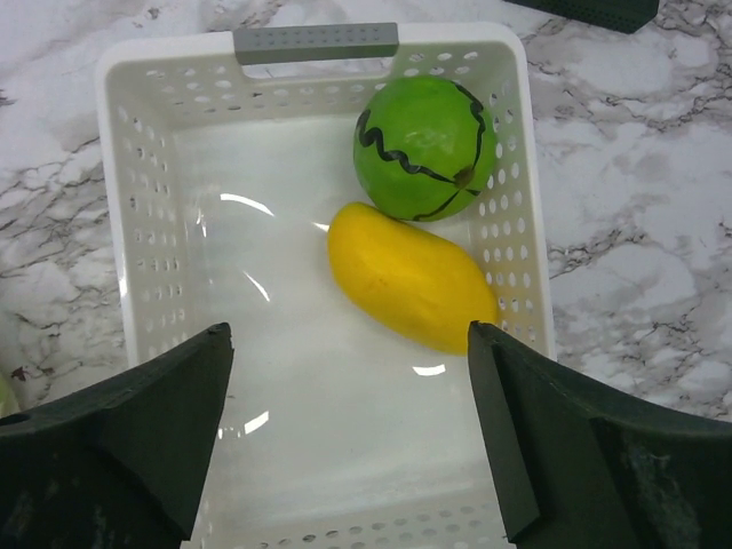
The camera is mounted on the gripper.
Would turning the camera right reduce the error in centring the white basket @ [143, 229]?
No.
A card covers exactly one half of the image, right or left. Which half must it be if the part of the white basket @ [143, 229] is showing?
Right.
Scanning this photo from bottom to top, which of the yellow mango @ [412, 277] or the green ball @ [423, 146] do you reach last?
The green ball.
